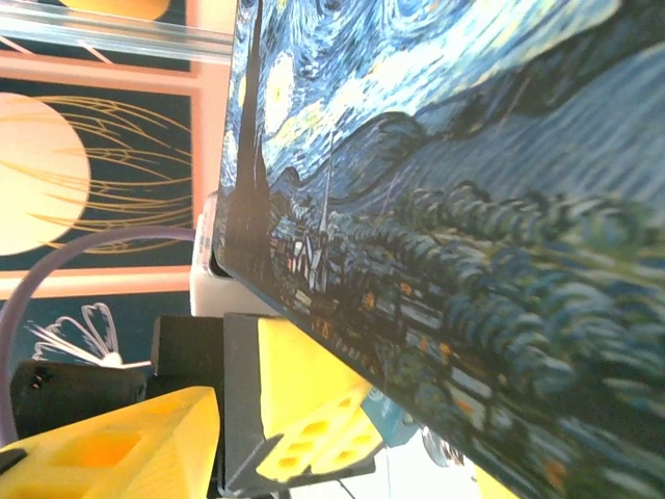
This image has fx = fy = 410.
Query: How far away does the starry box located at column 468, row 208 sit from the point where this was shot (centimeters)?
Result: Seen from the camera, the starry box located at column 468, row 208 lies at a depth of 5.9 centimeters.
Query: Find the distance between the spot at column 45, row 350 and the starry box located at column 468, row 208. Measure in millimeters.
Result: The actual distance between the spot at column 45, row 350 and the starry box located at column 468, row 208 is close to 750 millimeters.
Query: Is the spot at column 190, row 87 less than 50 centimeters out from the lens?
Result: no
